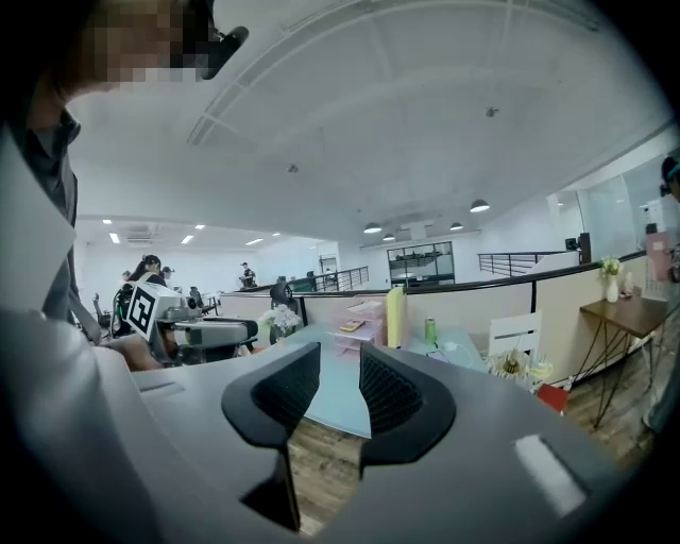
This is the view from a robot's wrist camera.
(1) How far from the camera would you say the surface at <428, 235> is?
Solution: Looks like 642.2 cm.
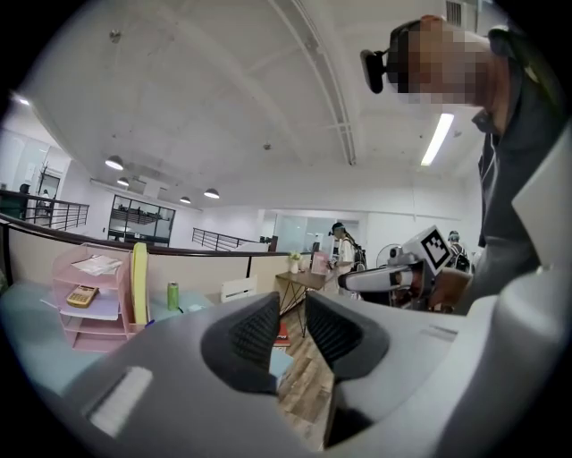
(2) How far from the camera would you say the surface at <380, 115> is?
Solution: Looks like 169.1 cm.
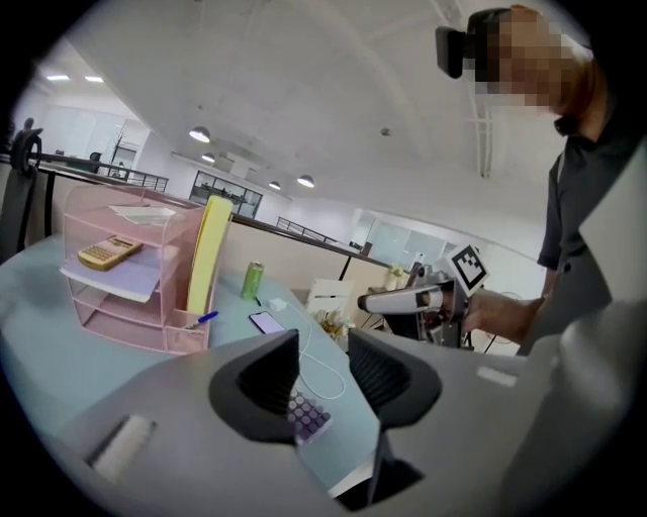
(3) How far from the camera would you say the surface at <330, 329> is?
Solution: Looks like 82.8 cm.
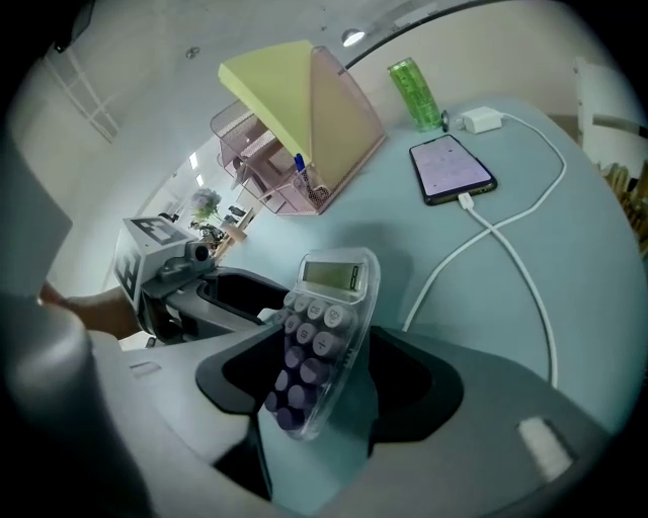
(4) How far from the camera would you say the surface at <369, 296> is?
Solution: Looks like 9.8 cm.
